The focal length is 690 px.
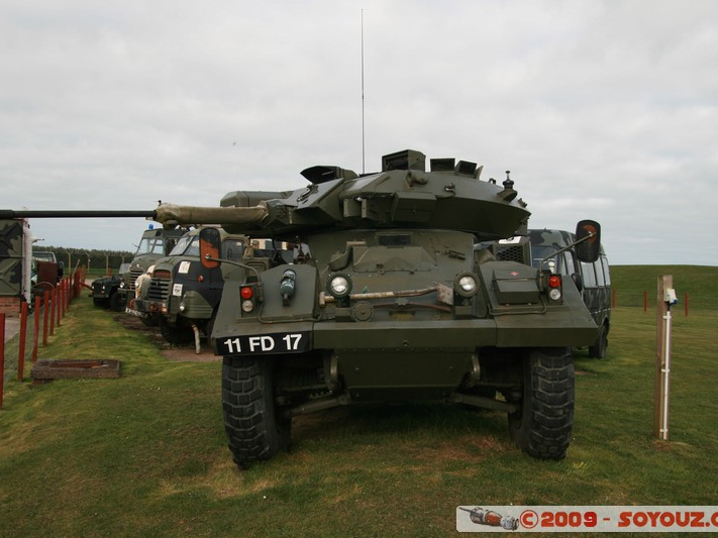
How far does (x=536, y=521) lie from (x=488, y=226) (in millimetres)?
3288

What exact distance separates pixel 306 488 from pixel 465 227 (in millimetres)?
3043

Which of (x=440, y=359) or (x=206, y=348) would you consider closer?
(x=440, y=359)

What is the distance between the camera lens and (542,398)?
521 centimetres

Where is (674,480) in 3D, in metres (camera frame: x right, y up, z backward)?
(2.37, -1.59, -5.20)

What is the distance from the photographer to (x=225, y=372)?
5.34 m

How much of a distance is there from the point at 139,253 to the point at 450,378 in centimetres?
1752

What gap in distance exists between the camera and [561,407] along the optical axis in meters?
5.20

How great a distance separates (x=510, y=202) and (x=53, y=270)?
20817mm

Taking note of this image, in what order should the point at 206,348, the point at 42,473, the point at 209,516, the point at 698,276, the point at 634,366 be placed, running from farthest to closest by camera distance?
the point at 698,276
the point at 206,348
the point at 634,366
the point at 42,473
the point at 209,516

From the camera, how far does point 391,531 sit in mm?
4202

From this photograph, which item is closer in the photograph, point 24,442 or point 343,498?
point 343,498

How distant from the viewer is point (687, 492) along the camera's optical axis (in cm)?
495

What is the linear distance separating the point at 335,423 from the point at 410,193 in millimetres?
2440

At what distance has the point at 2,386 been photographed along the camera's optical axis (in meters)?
8.49

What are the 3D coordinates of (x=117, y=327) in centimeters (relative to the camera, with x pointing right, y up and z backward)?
(-577, -140, -1662)

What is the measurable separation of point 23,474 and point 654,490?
4.97 m

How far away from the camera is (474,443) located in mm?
6028

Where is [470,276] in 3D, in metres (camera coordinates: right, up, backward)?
(0.84, -0.05, -5.24)

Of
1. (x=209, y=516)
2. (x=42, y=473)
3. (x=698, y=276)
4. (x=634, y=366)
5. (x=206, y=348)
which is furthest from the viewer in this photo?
(x=698, y=276)

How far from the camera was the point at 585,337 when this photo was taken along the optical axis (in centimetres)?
496

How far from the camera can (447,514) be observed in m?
4.42

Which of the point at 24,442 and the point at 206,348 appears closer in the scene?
the point at 24,442
